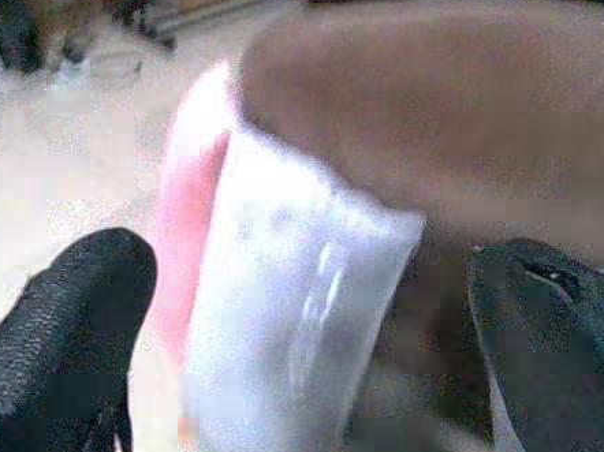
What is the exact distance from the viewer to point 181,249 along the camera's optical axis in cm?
76.4

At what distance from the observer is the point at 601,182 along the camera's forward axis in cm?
47.1

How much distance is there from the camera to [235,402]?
59.5 cm

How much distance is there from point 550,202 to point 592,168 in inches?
1.95

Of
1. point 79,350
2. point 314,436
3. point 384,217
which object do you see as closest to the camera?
point 79,350

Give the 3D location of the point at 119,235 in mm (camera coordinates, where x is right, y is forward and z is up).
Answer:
(-32, 95, -2)

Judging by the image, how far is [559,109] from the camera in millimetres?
537

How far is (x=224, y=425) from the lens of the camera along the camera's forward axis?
618 mm

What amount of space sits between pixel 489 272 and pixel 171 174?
690 mm

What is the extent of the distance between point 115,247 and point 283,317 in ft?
1.459

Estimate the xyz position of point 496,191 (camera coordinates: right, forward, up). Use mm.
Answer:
(167, 491, 29)

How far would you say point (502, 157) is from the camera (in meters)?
0.507

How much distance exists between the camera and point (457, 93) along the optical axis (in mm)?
577

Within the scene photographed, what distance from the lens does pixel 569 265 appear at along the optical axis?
0.268 feet

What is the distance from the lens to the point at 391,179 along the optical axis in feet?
1.764

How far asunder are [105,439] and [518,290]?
0.210 ft

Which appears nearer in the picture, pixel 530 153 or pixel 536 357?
pixel 536 357

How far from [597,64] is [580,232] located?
0.809ft

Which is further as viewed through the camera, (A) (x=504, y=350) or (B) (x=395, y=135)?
(B) (x=395, y=135)

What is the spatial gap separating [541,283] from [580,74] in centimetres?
58.5

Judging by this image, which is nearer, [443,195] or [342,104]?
[443,195]

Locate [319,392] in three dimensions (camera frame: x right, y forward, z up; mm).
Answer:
(16, 542, -160)

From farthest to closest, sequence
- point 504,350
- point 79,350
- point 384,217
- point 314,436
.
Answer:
point 314,436 > point 384,217 > point 504,350 > point 79,350
